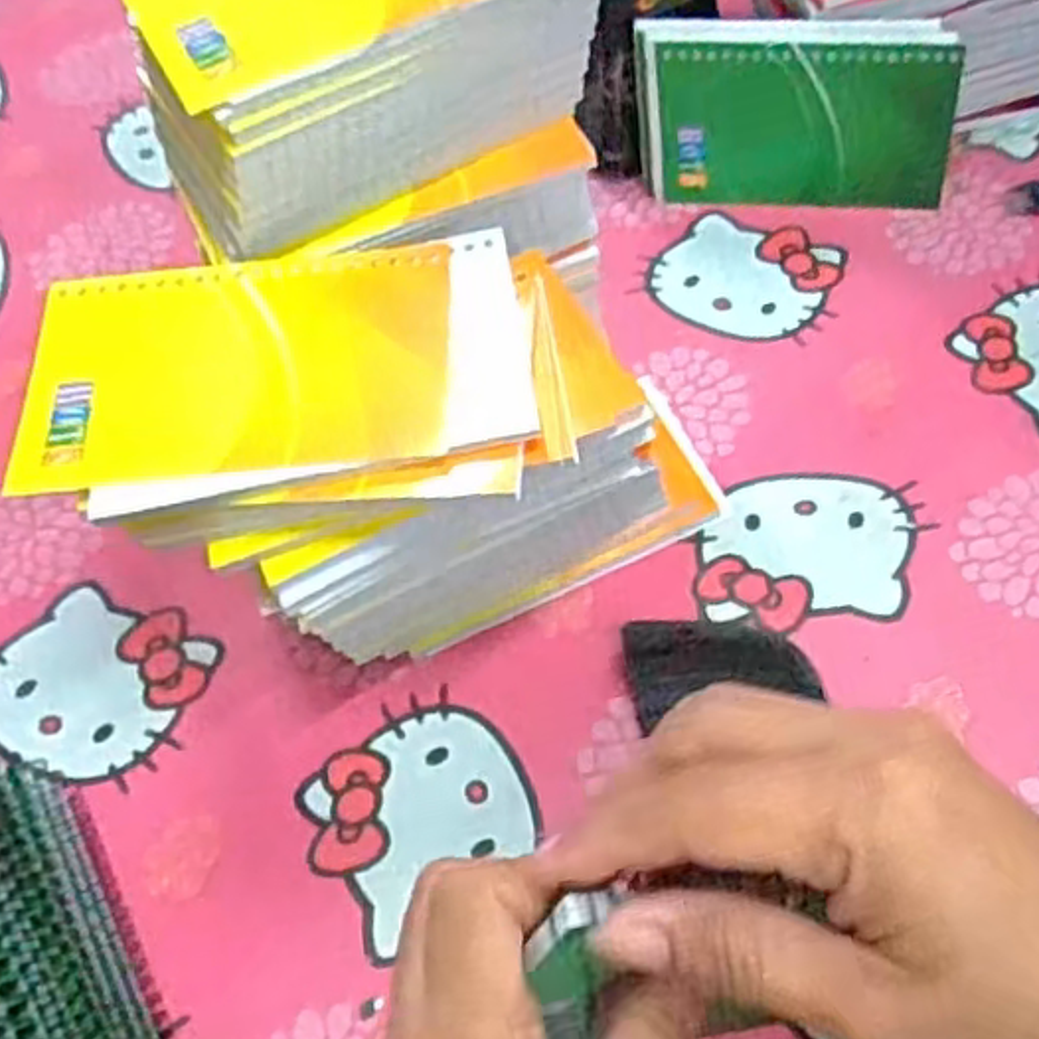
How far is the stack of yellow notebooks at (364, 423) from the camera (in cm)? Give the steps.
Edges: (5, 496), (678, 418)
True size ≈ 23.9 cm
Size in the image = √((678 - 5)² + (496 - 418)²) = 678 px
Focal length ≈ 1130 px
Depth = focal length × true size / size in the image = 1130 × 23.9 / 678 = 39.8 cm
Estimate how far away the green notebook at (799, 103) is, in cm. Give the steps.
Edges: (639, 113), (956, 115)
True size ≈ 14.4 cm
Size in the image = √((956 - 639)² + (115 - 113)²) = 317 px
Depth = focal length × true size / size in the image = 1130 × 14.4 / 317 = 51.3 cm
